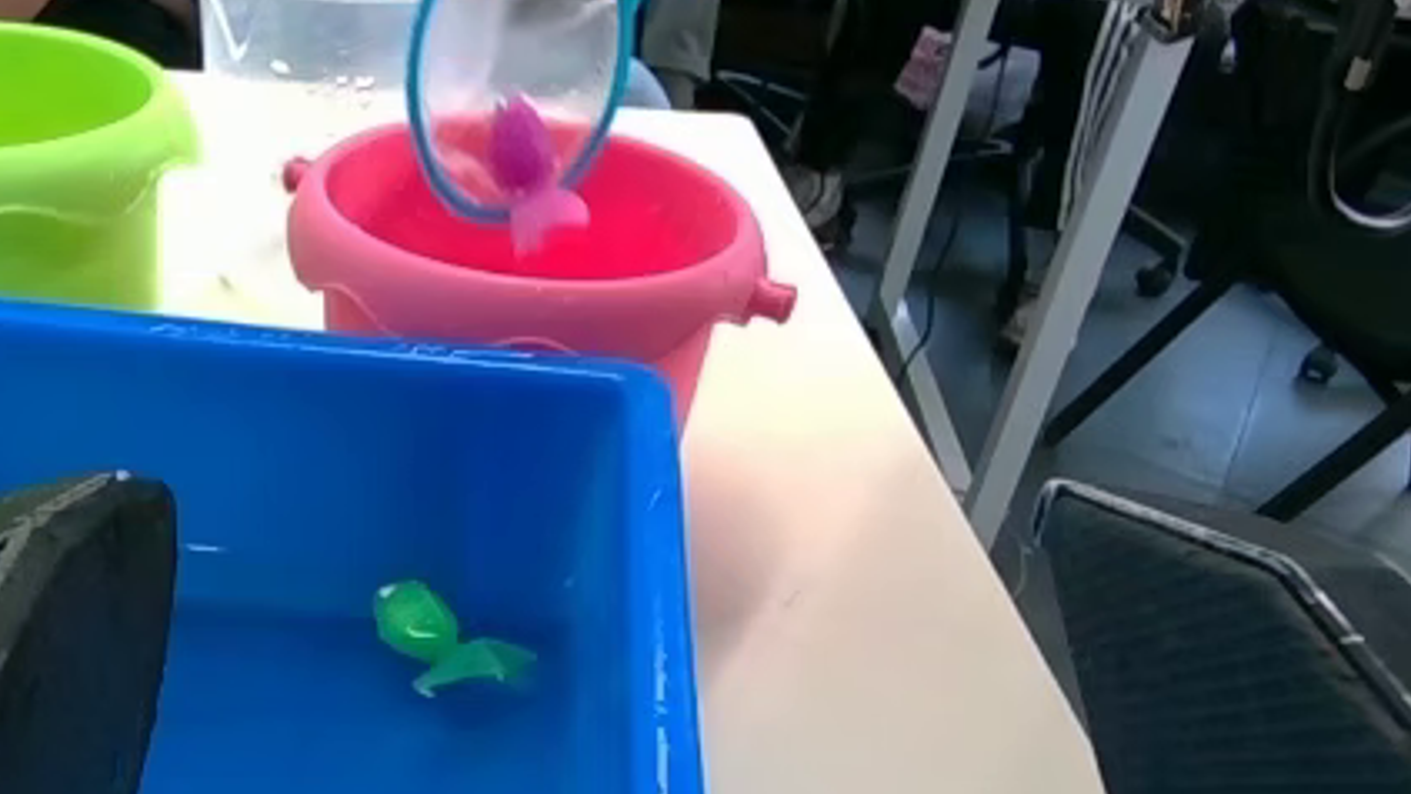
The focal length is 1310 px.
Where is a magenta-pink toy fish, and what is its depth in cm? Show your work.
Location: (525, 155)
Opposite edges: (496, 112), (553, 233)
Size in the image = sqrt((553 - 496)^2 + (233 - 112)^2) = 134 px
True size ≈ 3.2 cm
Depth = focal length * true size / size in the image = 1310 * 3.2 / 134 = 31.3 cm
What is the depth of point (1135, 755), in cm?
8.5
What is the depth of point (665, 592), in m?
0.216
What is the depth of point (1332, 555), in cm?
7.3
